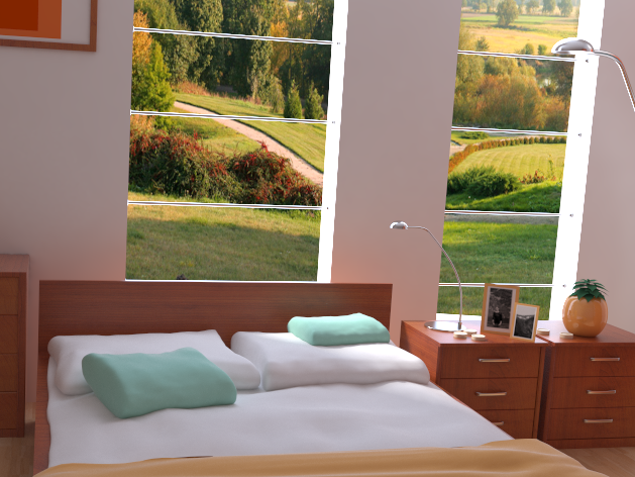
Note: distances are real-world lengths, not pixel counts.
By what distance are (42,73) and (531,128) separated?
3565 millimetres

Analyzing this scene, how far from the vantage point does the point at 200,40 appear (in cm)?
569

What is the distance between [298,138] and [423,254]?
6.91 ft

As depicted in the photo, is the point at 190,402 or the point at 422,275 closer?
the point at 190,402

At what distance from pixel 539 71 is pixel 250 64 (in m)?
1.88

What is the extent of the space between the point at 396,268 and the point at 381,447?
159cm

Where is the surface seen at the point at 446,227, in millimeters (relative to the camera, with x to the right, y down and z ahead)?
(861, -70, 6107)

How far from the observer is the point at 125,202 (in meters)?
3.62

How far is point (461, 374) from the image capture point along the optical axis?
3.39 meters

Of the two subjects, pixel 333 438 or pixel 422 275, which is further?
pixel 422 275

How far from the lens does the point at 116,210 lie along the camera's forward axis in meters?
3.62

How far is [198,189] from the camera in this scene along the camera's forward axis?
5810mm

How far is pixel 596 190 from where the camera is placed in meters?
4.25

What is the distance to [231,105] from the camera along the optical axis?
19.0 ft

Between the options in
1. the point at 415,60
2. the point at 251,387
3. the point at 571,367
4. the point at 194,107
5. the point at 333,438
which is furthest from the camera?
the point at 194,107

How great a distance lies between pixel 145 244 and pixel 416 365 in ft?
9.72

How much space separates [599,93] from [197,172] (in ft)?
8.59

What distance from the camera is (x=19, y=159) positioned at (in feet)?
11.4

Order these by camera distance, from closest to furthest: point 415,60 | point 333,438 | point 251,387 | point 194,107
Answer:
point 333,438 < point 251,387 < point 415,60 < point 194,107

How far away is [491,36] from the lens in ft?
19.5

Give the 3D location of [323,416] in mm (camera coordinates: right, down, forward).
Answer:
(17, 542, 2726)

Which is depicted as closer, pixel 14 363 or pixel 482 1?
pixel 14 363

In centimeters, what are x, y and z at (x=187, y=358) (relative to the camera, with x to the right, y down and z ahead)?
(-42, 39, 287)
